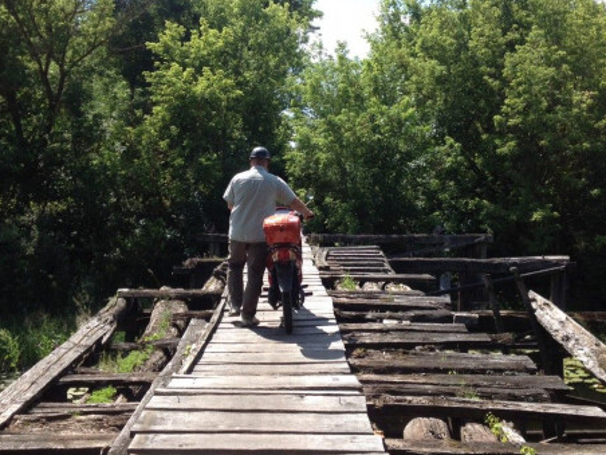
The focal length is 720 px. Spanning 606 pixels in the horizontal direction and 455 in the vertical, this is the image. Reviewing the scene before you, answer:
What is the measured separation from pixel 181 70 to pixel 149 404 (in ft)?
58.3

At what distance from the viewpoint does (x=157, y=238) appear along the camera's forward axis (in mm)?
19797

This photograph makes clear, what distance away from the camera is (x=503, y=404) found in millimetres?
4955

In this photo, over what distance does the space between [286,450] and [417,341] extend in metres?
3.14

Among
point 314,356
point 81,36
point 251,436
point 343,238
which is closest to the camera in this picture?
point 251,436

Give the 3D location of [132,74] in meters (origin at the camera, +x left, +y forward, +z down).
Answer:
(6.87, 28.63, -6.14)

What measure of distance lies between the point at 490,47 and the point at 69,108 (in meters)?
13.3

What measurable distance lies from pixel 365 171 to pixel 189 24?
45.0 ft

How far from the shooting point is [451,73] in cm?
2330

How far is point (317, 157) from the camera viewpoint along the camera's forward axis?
20562mm

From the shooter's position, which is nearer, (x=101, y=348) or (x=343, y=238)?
(x=101, y=348)

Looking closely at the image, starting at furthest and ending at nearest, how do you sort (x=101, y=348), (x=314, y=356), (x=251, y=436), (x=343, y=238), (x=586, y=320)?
(x=343, y=238) > (x=586, y=320) > (x=101, y=348) > (x=314, y=356) > (x=251, y=436)

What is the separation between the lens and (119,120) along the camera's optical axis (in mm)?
22562

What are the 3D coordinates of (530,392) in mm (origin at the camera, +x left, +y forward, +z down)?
(-1663, 5330, 1205)

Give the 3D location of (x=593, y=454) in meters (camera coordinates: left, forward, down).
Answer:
(-1.66, 4.19, 1.30)

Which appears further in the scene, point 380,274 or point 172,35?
point 172,35

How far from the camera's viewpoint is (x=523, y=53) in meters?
21.5

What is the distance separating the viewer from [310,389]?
492 centimetres

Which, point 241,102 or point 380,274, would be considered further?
point 241,102

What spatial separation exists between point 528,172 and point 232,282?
16.6 metres

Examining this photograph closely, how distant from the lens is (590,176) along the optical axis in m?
22.1

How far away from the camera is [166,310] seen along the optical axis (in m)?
9.33

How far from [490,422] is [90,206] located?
16.3m
